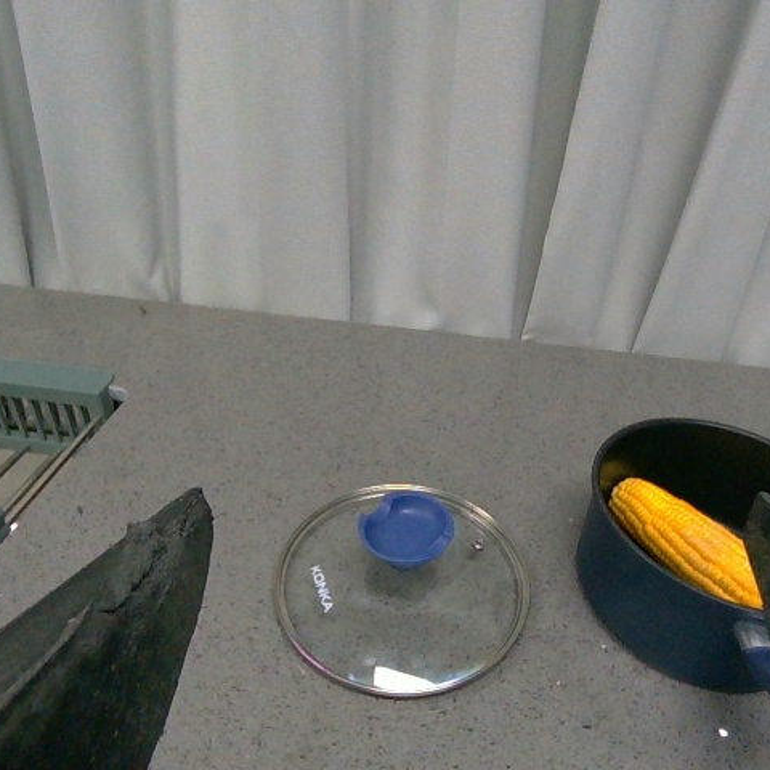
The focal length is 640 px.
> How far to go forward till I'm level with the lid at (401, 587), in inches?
8.9
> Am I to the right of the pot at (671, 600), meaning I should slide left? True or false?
false
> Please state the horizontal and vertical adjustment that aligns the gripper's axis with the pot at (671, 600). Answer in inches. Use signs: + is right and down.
(5.2, 8.1)
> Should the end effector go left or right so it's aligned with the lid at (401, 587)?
left
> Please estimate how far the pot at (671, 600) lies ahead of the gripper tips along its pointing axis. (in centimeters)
16.8
